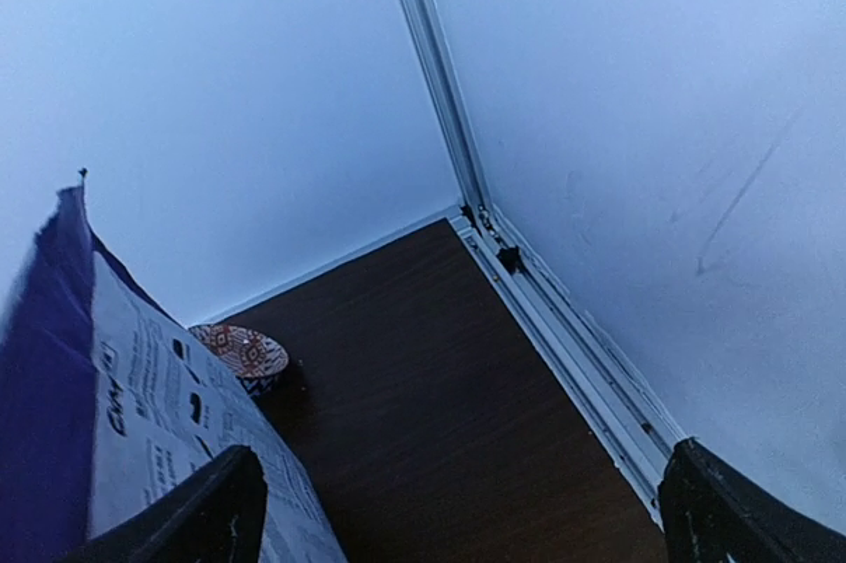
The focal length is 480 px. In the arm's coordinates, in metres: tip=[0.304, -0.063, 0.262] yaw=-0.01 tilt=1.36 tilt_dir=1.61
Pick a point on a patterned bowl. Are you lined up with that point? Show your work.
Patterned bowl: pixel (254, 356)
Going straight down, the gripper lands: below the image
Gap right in the image ≈ -0.291 m
Gap up in the image ≈ 0.256 m
Image right, in the arm's axes = (cos(yaw), sin(yaw)) = (cos(-0.01), sin(-0.01)) = (1.000, -0.010)
Image up, in the arm's axes = (-sin(yaw), cos(yaw)) = (0.010, 1.000)
Move = gap right × image right + gap up × image up = -0.291 × (1.000, -0.010) + 0.256 × (0.010, 1.000) = (-0.288, 0.259) m
New position = tip + move = (0.304, -0.063) + (-0.288, 0.259) = (0.016, 0.196) m
Length of the move = √((-0.288)² + 0.259²) = 0.387 m
Lined up (within 0.02 m)? 0.387 ≥ 0.02, so no
